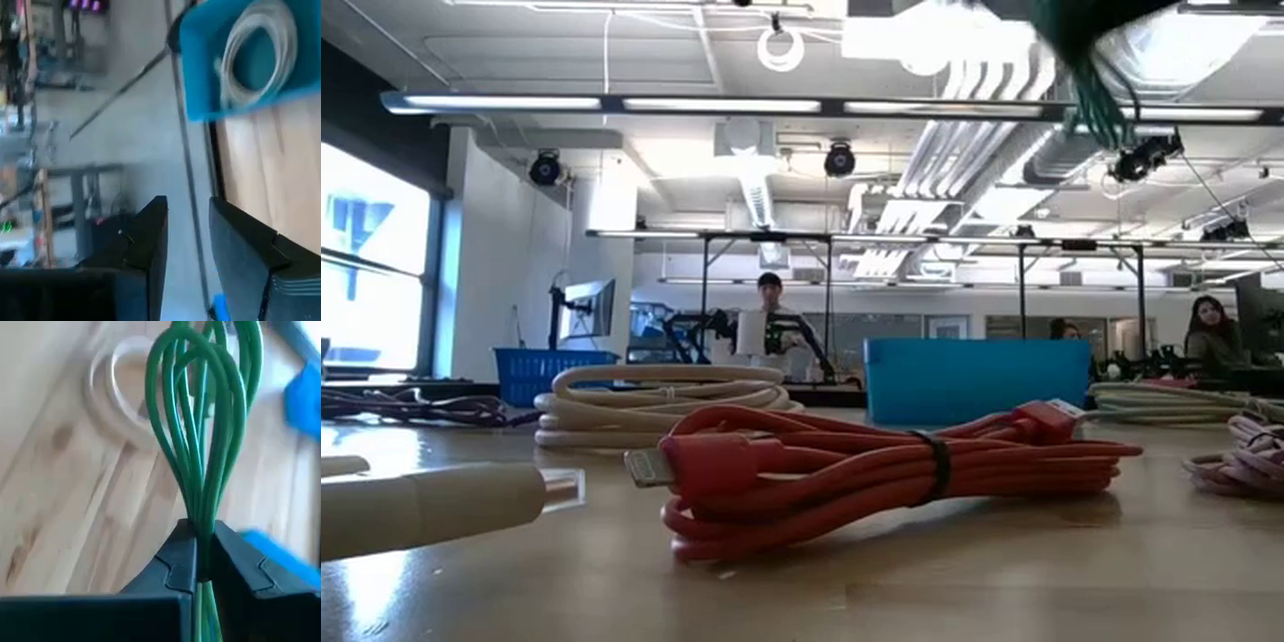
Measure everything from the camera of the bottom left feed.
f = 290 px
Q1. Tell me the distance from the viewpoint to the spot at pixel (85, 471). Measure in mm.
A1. 316 millimetres

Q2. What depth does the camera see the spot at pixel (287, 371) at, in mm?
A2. 591 millimetres

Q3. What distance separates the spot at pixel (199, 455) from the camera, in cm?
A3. 10.0 centimetres

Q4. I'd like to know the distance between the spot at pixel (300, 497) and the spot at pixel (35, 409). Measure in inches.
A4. 18.0 inches

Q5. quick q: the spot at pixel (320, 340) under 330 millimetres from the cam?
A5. no

